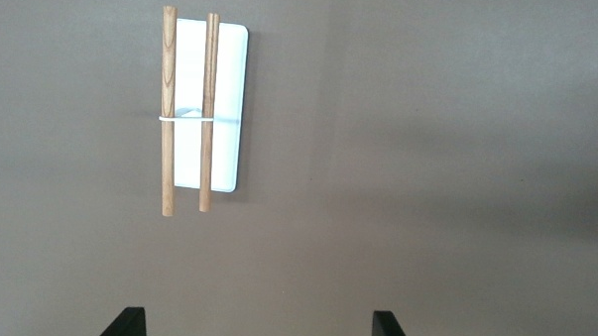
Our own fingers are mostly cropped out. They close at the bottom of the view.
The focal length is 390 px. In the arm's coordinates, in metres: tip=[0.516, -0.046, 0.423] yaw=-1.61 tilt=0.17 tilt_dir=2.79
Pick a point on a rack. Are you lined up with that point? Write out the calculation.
Rack: at (224, 144)
Going straight down, the gripper lands at: (291, 159)
Offset right in the image ≈ -0.097 m
Offset up in the image ≈ 0.025 m
Image right, in the arm's axes = (cos(yaw), sin(yaw)) = (cos(-1.61), sin(-1.61)) = (-0.039, -0.999)
Image up, in the arm's axes = (-sin(yaw), cos(yaw)) = (0.999, -0.039)
Move = offset right × image right + offset up × image up = -0.097 × (-0.039, -0.999) + 0.025 × (0.999, -0.039) = (0.029, 0.096) m
Target = tip + move = (0.516, -0.046) + (0.029, 0.096) = (0.545, 0.050) m
Length of the move = √(0.029² + 0.096²) = 0.100 m
Lined up (within 0.02 m)? 0.100 ≥ 0.02, so no
